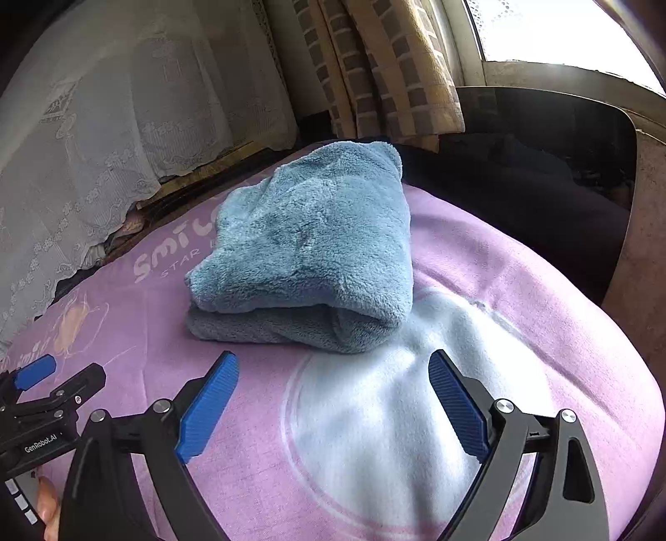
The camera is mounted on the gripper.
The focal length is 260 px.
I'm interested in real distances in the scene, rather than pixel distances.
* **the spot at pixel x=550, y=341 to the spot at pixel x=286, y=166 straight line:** 28.2 centimeters.
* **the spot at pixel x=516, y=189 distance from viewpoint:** 41.7 centimeters.
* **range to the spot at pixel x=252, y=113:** 61.1 centimeters.
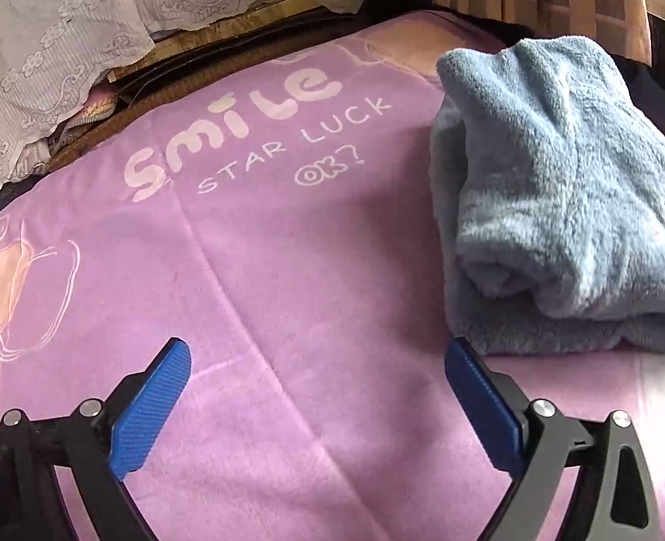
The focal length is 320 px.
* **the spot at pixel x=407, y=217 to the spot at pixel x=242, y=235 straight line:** 10.3 centimeters.
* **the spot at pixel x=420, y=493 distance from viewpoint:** 9.1 centimeters.
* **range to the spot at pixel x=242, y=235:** 19.7 centimeters.
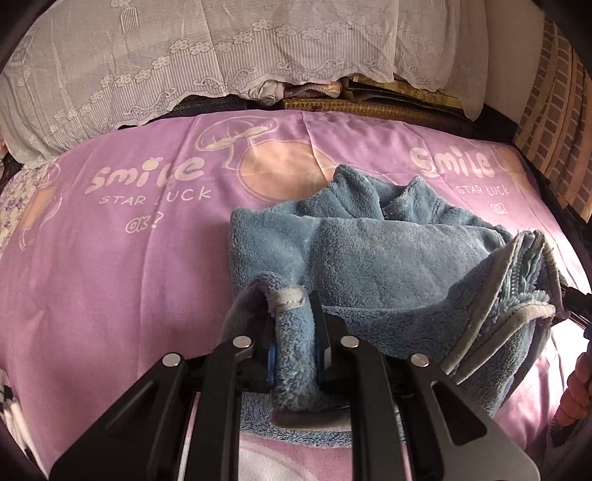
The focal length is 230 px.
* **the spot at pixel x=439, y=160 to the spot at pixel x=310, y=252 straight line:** 35.1 centimeters.
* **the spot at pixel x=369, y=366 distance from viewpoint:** 6.5 centimeters.
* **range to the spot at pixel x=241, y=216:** 19.7 centimeters.
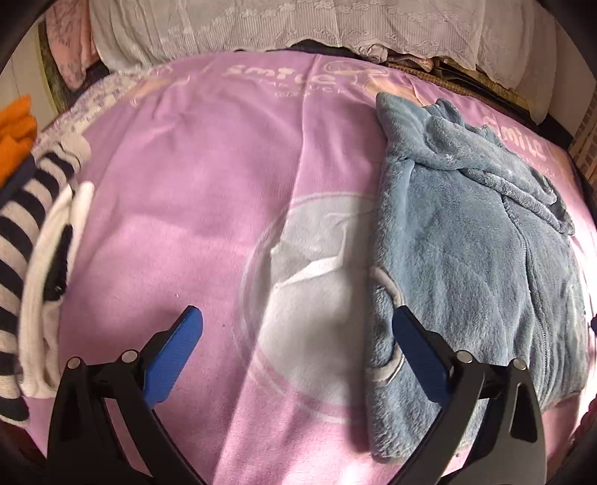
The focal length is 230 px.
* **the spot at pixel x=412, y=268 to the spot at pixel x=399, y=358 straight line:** 5.8 centimeters.
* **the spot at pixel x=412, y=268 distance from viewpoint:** 13.1 centimeters.
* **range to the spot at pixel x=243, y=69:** 38.4 centimeters.
